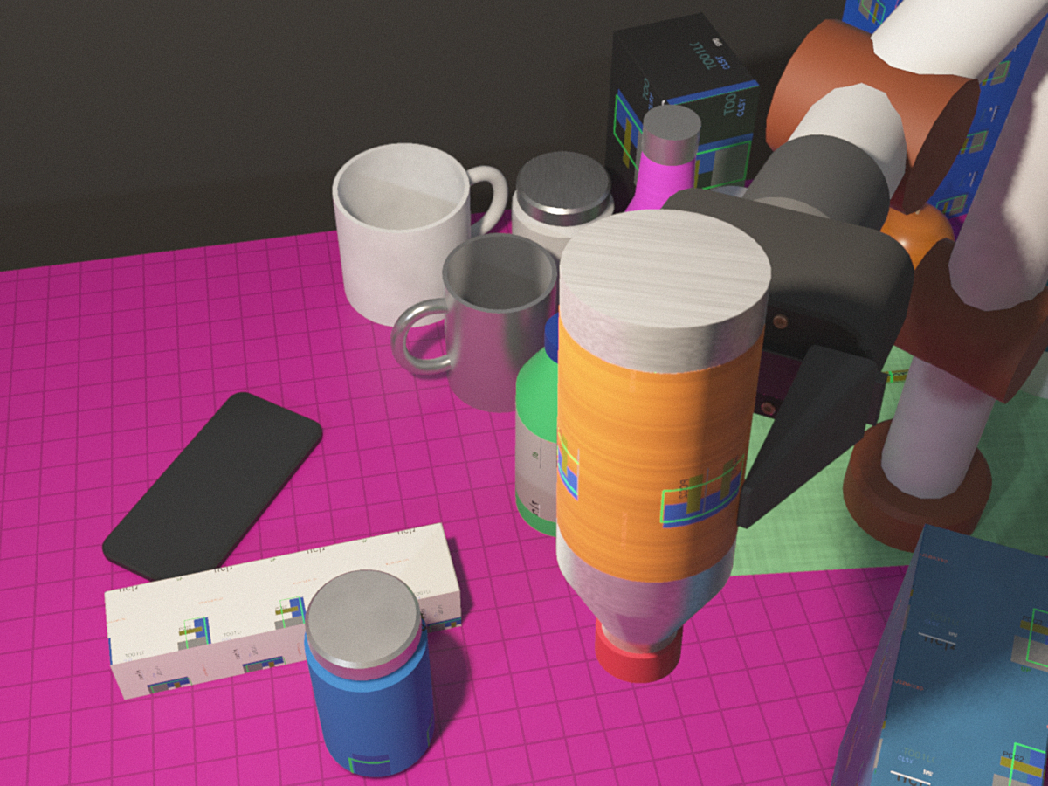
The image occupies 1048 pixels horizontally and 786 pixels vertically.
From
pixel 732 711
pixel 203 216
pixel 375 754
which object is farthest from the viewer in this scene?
pixel 203 216

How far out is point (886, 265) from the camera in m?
0.48

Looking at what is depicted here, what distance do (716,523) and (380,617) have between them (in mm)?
288

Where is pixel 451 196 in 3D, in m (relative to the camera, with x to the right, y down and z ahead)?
(-0.050, -0.135, 0.957)

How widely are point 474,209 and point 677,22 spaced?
0.53 meters

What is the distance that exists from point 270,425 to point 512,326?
17.0 cm

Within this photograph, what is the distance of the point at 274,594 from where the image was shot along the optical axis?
76.3 centimetres

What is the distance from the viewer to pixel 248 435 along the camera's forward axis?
0.88 metres

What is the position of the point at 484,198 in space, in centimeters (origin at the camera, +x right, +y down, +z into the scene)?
(-4.0, -19.7, 141.0)

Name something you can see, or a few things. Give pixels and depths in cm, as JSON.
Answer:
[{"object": "jar", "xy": [370, 672], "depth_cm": 65.2}]

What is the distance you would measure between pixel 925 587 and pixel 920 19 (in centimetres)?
23.6

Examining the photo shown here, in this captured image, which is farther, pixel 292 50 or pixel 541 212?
pixel 292 50

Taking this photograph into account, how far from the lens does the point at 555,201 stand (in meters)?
0.89

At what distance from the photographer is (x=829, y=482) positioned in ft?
2.83

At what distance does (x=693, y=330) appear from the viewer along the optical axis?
36.1 centimetres

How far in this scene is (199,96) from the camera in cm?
125.4

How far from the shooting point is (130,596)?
0.76 meters

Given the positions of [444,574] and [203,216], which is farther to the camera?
[203,216]
